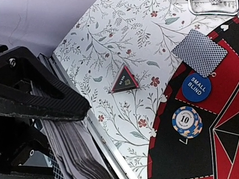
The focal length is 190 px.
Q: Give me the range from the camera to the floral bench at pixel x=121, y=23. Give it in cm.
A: 44.9 cm
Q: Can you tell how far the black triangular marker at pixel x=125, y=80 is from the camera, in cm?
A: 37.7 cm
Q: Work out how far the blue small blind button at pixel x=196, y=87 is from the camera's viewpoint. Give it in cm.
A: 29.3 cm
